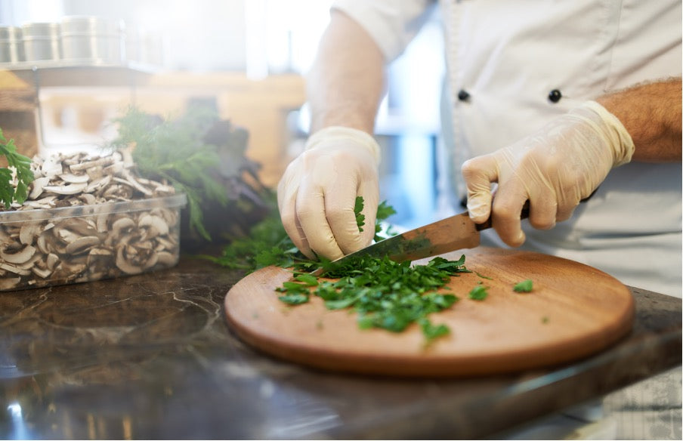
Operator: Let me know the depth of the chef's knife. In millimetres, please.
Robot: 716
Operator: how far away is the sliced white mushroom at pixel (66, 188) from the camera in this shot
In millimetres, please.
Robot: 697
Operator: how about the spot at (477, 53), is it farther than 2000 mm from the camera
Yes or no?
Robot: No.
Operator: The white latex glove at pixel (547, 171) nearer to the lens than the spot at (330, 118)? Yes or no?
Robot: Yes.
Operator: How far apart are the white latex glove at pixel (547, 171) and the sliced white mushroom at pixel (66, 188) in real space, point to point? In millimetres, please.
Robot: 452
Operator: Estimate depth: the green dill sprig at pixel (177, 156). In millimetres, please.
Robot: 805
Operator: What's the depth to the spot at (165, 195)? In millimetres, please.
Robot: 751
